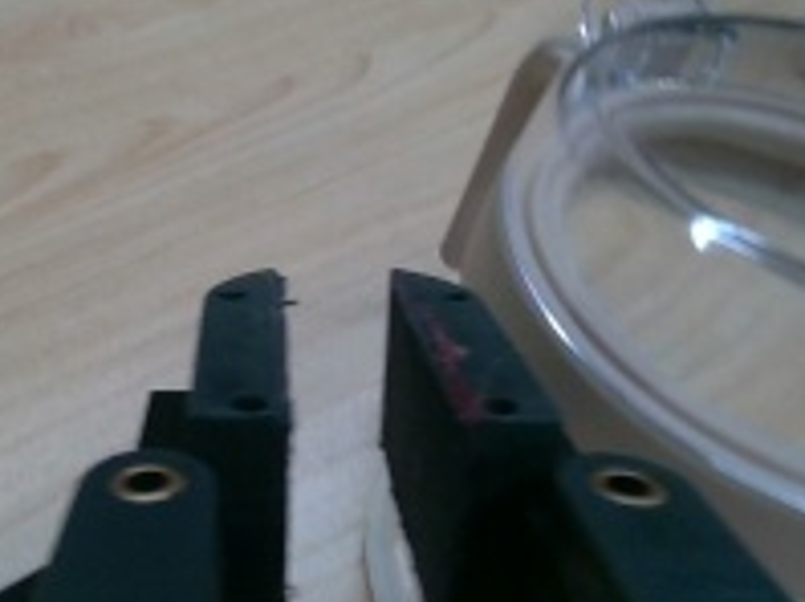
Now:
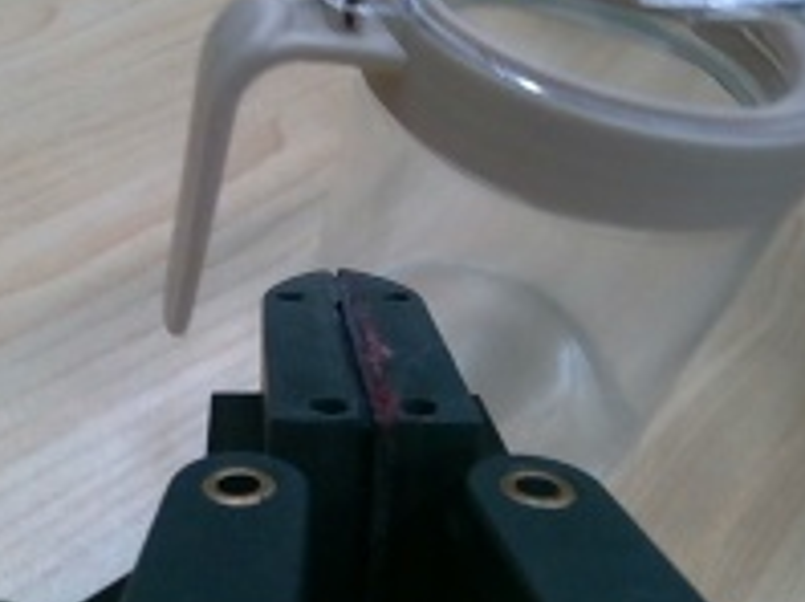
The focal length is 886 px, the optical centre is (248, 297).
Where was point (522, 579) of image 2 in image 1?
on the gripper
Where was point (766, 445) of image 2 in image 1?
out of view
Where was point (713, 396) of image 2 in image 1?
out of view
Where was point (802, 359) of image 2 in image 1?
out of view
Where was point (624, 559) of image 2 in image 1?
on the gripper
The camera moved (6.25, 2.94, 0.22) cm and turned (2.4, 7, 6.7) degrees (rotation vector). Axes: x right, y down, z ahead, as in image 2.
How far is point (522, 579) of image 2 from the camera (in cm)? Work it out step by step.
In image 1: it moves with the camera, so can't triangulate
Depth ≈ 6.1 cm
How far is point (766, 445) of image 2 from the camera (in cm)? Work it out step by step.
In image 1: out of view, so can't triangulate
Depth ≈ 20.4 cm
